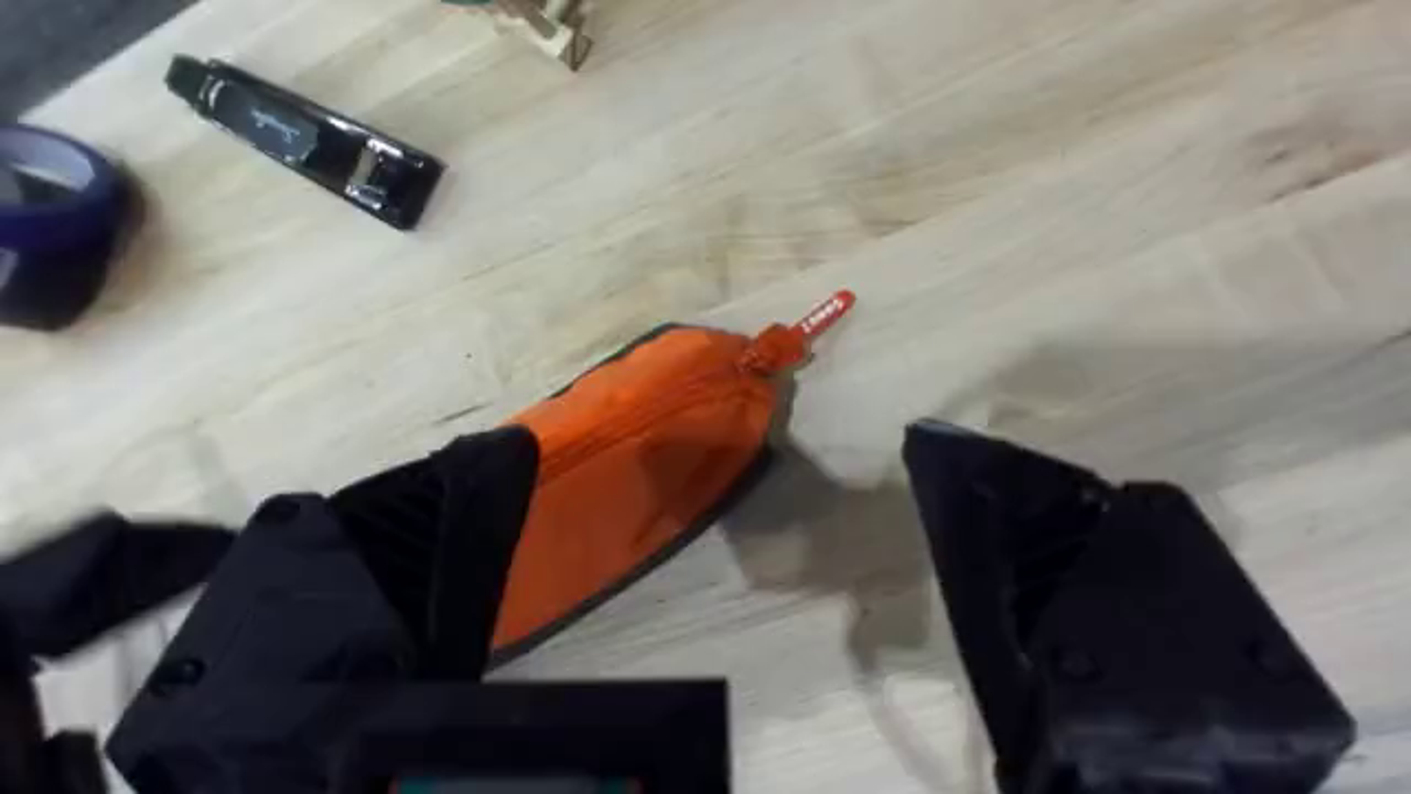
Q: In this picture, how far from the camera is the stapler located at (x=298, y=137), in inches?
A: 14.7 in
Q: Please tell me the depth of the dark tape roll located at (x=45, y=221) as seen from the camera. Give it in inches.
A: 17.6 in
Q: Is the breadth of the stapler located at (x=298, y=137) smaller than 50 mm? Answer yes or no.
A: yes
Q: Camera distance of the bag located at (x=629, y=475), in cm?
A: 29.5 cm
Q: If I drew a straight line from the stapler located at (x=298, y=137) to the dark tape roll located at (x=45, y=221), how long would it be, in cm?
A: 19.5 cm
